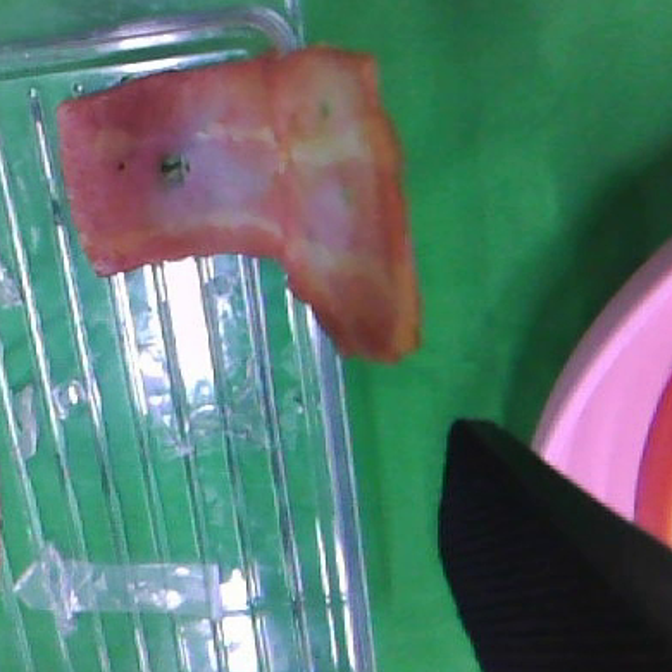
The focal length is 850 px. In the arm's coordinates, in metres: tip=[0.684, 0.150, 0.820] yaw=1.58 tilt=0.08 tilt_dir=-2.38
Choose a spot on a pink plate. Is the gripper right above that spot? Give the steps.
Pink plate: pixel (588, 441)
Going straight down, the gripper lands at: (229, 285)
Offset right in the picture ≈ 0.084 m
Offset up in the picture ≈ -0.030 m
Picture right, in the arm's axes = (cos(yaw), sin(yaw)) = (cos(1.58), sin(1.58)) = (-0.009, 1.000)
Picture up, in the arm's axes = (-sin(yaw), cos(yaw)) = (-1.000, -0.009)
Move = offset right × picture right + offset up × picture up = 0.084 × (-0.009, 1.000) + (-0.030) × (-1.000, -0.009) = (0.029, 0.084) m
Target = tip + move = (0.684, 0.150) + (0.029, 0.084) = (0.713, 0.234) m
Distance to move = √(0.029² + 0.084²) = 0.089 m
Lined up (within 0.02 m)? 0.089 ≥ 0.02, so no
